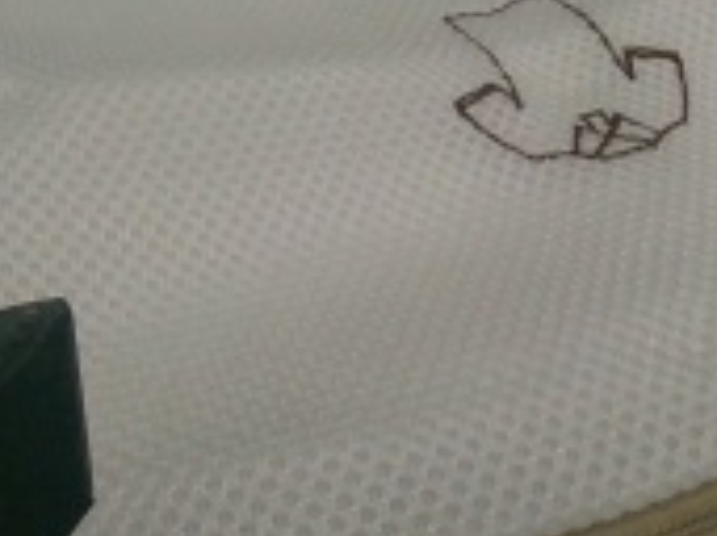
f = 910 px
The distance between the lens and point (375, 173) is 21 centimetres.
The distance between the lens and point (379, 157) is 21 centimetres.
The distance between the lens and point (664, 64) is 23 centimetres.
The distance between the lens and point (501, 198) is 20 centimetres.
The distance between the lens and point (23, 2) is 25 centimetres.
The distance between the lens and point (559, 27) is 24 centimetres.
